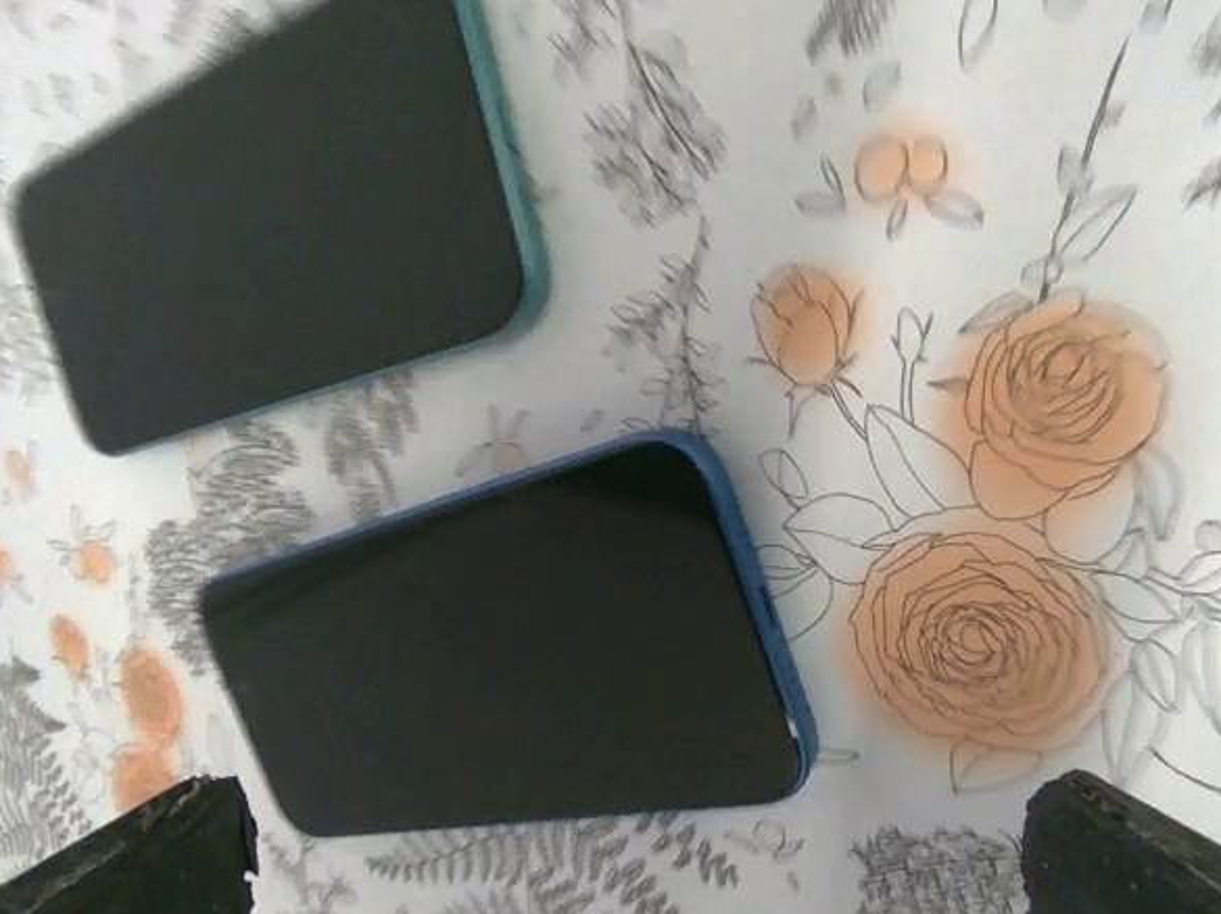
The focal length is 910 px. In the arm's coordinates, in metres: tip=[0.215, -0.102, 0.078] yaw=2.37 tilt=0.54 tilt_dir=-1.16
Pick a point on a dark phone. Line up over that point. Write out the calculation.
Dark phone: at (506, 658)
Going straight down, the gripper lands at: (836, 612)
Error right in the picture ≈ -0.065 m
Error up in the picture ≈ -0.018 m
Picture right, in the arm's axes = (cos(yaw), sin(yaw)) = (cos(2.37), sin(2.37)) = (-0.717, 0.697)
Picture up, in the arm's axes = (-sin(yaw), cos(yaw)) = (-0.697, -0.717)
Move = error right * picture right + error up * picture up = -0.065 * (-0.717, 0.697) + (-0.018) * (-0.697, -0.717) = (0.059, -0.032) m
Goal = tip + move = (0.215, -0.102) + (0.059, -0.032) = (0.274, -0.134) m
Length of the move = sqrt(0.059^2 + (-0.032)^2) = 0.067 m
Lined up to begin with (within 0.02 m)? 0.067 >= 0.02, so no
